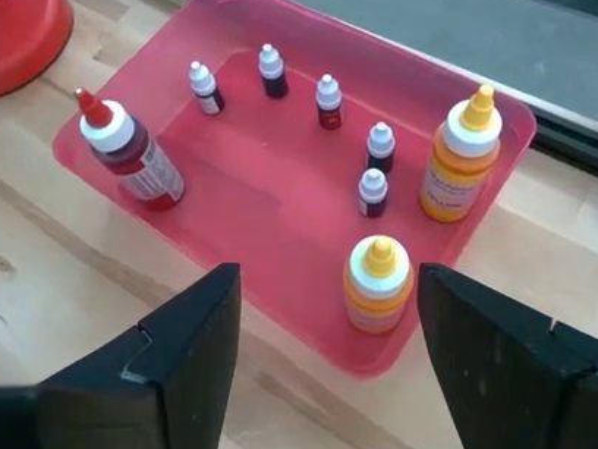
Range to the surface at column 400, row 134?
=> 35.5 cm.
Tell me the distance from the viewpoint to the surface at column 188, row 427.
=> 7.0 cm.
Is the surface at column 403, row 256 nearer the camera than the surface at column 128, row 65 is? (yes/no)
=> Yes.
I want to know how far the surface at column 327, row 405 is from the surface at column 400, row 134.
=> 19.7 cm.
delta depth the surface at column 406, row 192 vs the surface at column 327, row 405?
=> 4.6 cm.
Tell me the distance between the camera and the surface at column 516, row 364.
=> 7.3 cm.
I want to know how far the surface at column 128, row 65 is from the surface at column 403, row 256.
=> 24.2 cm.
